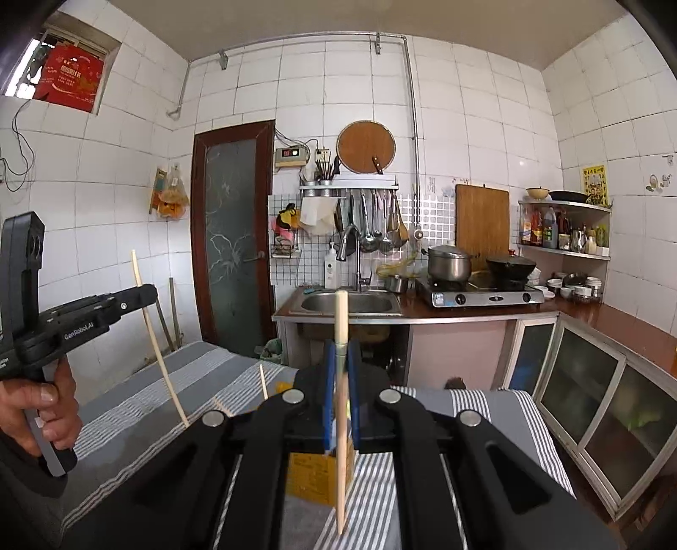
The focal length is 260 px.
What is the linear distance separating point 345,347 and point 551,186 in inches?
89.00

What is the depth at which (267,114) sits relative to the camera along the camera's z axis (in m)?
1.485

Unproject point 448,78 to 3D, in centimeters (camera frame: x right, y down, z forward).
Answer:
(79.5, -145.4, 135.6)

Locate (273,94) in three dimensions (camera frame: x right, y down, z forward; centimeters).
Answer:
(-46.0, -128.0, 145.2)

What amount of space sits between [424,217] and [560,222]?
1.022 metres

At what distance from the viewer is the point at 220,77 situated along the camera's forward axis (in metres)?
1.422

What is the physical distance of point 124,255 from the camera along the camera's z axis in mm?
1227

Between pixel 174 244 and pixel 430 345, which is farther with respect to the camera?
pixel 174 244

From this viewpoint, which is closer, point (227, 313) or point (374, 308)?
point (374, 308)

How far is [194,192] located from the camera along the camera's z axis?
1.617m

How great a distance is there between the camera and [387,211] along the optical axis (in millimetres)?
1537

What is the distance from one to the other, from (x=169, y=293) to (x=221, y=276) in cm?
49.2

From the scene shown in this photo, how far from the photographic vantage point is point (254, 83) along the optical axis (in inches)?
56.50

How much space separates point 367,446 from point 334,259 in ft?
4.979

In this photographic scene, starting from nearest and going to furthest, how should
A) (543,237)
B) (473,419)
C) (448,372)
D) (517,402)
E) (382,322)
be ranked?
(473,419) → (517,402) → (382,322) → (448,372) → (543,237)

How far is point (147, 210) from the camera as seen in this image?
142.1 cm

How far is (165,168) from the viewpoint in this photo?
60.67 inches

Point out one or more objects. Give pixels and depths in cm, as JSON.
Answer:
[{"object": "pot", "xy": [450, 266], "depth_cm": 122.0}, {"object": "basket", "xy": [312, 474], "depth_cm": 26.6}]
